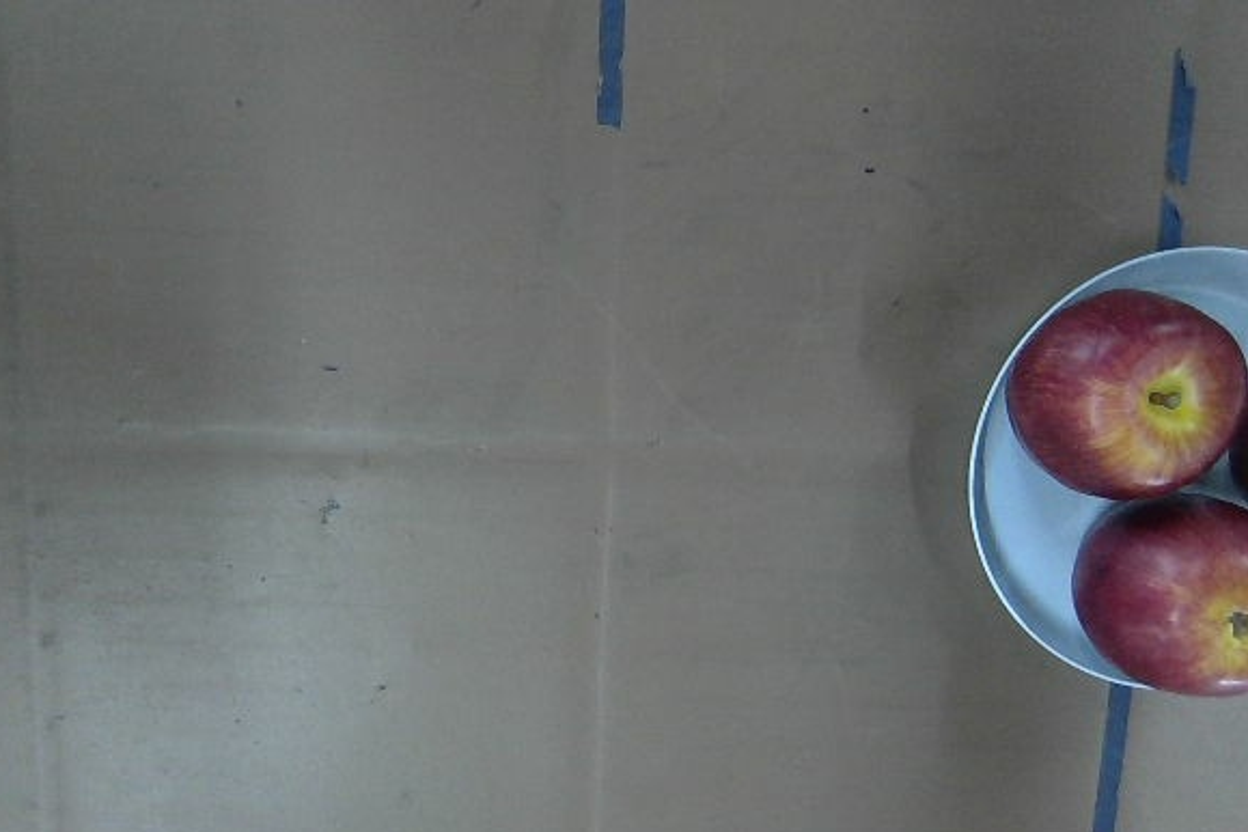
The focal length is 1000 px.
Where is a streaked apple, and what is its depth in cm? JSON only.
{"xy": [1128, 386], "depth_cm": 35.7}
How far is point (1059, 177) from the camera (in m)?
0.41
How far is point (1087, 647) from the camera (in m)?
0.43
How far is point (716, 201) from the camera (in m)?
0.41
